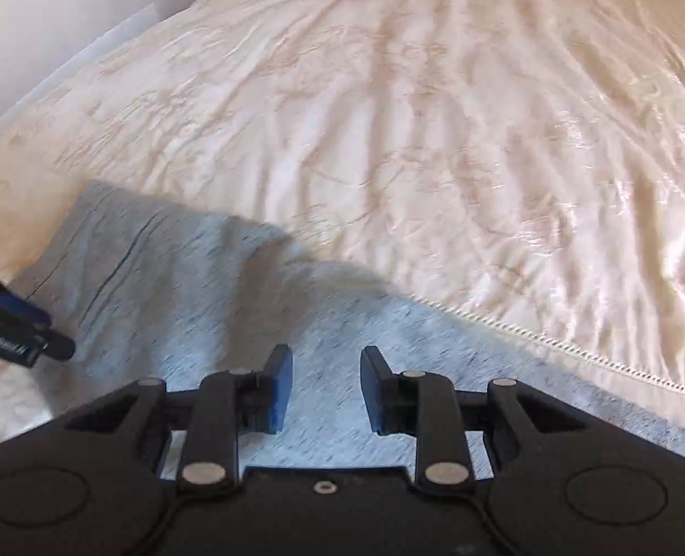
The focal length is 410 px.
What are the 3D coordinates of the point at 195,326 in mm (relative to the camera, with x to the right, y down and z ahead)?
(-88, 30, 233)

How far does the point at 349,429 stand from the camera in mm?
195

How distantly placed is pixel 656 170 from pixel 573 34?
0.936ft

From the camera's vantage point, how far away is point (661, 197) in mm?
275

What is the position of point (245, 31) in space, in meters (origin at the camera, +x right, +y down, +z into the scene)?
(-0.136, -0.348, 0.491)

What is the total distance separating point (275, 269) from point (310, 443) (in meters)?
0.099

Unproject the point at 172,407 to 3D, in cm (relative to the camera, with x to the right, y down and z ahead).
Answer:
(-3.8, 3.0, 8.3)

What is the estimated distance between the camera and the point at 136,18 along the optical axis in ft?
3.575

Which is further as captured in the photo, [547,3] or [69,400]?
[547,3]

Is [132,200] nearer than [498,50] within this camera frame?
Yes

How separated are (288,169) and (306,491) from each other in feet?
0.984

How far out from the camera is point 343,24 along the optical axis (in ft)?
1.551

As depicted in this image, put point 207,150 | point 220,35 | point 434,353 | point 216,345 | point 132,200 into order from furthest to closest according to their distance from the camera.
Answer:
point 220,35
point 207,150
point 132,200
point 216,345
point 434,353

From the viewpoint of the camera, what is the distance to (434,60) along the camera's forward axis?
402mm

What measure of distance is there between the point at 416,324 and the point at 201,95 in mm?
363

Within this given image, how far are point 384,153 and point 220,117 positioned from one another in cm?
17.7

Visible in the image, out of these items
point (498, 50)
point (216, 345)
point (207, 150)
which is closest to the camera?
point (216, 345)

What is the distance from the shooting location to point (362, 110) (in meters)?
0.362

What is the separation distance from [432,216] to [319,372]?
0.145m

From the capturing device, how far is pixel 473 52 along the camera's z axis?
0.408 metres

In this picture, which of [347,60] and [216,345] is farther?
[347,60]

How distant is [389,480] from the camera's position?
0.058 m

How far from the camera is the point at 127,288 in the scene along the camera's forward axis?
259 mm
